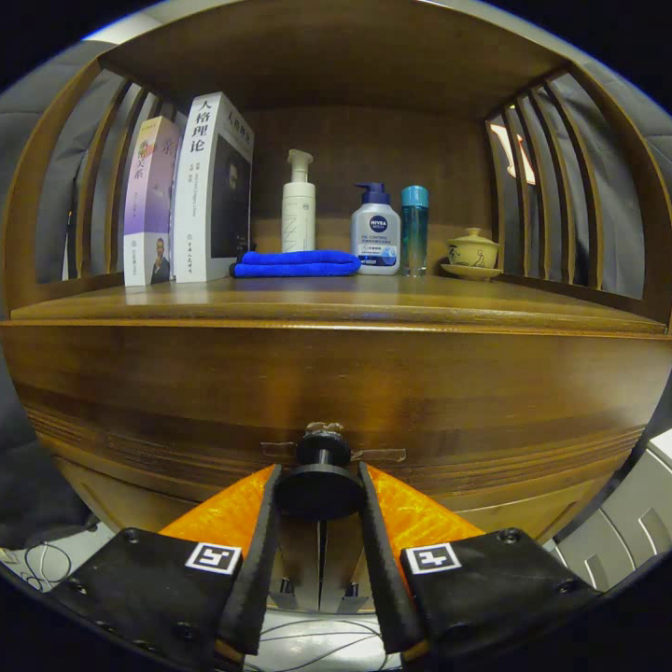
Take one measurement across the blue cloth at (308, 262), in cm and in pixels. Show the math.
Real size ≈ 13.5 cm
Edges: (233, 264), (359, 262)
Size in pixels = √((359 − 233)² + (264 − 262)²) = 126 px
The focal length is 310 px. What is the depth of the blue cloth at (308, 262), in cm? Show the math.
Depth = focal length × real size / size in pixels = 310 × 13.5 / 126 = 33.2 cm
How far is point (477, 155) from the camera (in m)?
0.385
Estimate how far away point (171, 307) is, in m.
0.145
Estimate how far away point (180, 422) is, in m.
0.158
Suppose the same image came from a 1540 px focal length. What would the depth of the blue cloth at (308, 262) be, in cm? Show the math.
Depth = focal length × real size / size in pixels = 1540 × 13.5 / 126 = 165.0 cm
